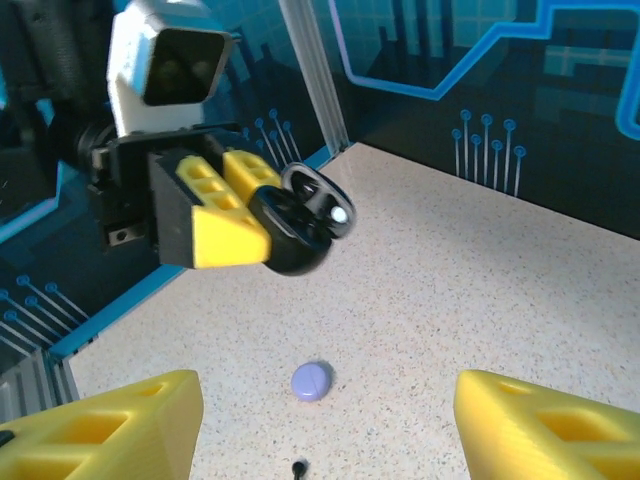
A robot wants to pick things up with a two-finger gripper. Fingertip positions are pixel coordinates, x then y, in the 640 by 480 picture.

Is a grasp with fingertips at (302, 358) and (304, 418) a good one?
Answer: Yes

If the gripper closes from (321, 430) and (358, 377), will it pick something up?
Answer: No

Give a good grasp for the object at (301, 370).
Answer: [[289, 402], [334, 368]]

